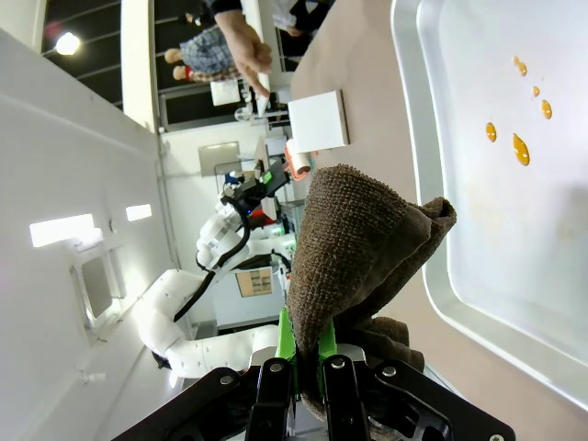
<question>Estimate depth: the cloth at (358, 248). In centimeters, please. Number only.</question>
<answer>11.4</answer>
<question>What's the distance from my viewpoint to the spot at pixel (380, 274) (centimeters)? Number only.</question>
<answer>12.2</answer>
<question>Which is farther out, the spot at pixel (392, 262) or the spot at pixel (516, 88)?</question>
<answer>spot at pixel (516, 88)</answer>
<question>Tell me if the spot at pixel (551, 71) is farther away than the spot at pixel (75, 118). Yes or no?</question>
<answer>no</answer>
